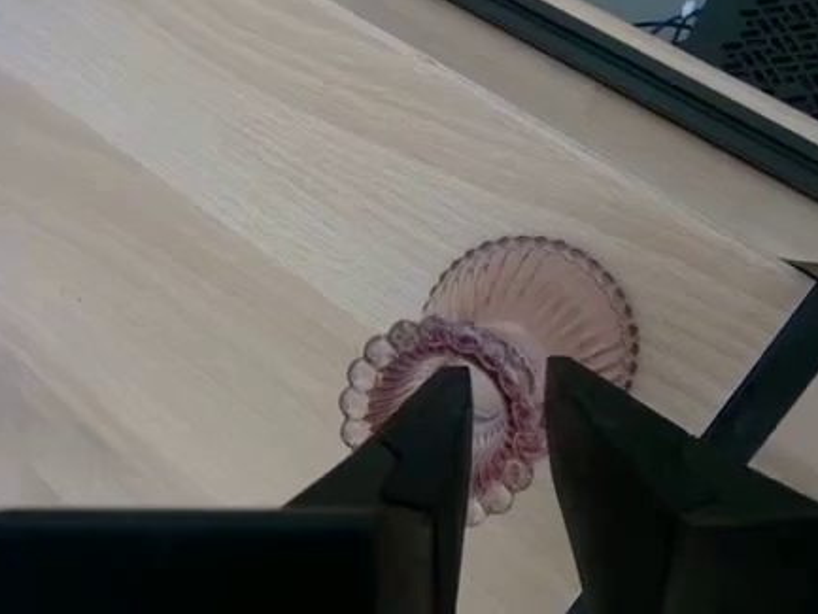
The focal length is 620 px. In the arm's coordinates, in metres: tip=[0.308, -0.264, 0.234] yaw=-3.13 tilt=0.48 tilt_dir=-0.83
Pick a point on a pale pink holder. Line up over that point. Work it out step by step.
Pale pink holder: pixel (543, 276)
Where the gripper would land: (575, 337)
Offset right in the picture: about -0.007 m
Offset up in the picture: about 0.018 m
Picture right, in the arm's axes = (cos(yaw), sin(yaw)) = (cos(-3.13), sin(-3.13)) = (-1.000, -0.012)
Picture up, in the arm's axes = (-sin(yaw), cos(yaw)) = (0.012, -1.000)
Move = offset right * picture right + offset up * picture up = -0.007 * (-1.000, -0.012) + 0.018 * (0.012, -1.000) = (0.007, -0.018) m
Target = tip + move = (0.308, -0.264) + (0.007, -0.018) = (0.315, -0.282) m
Length of the move = sqrt(0.007^2 + (-0.018)^2) = 0.019 m
Lined up already (within 0.02 m)? 0.019 < 0.02, so yes
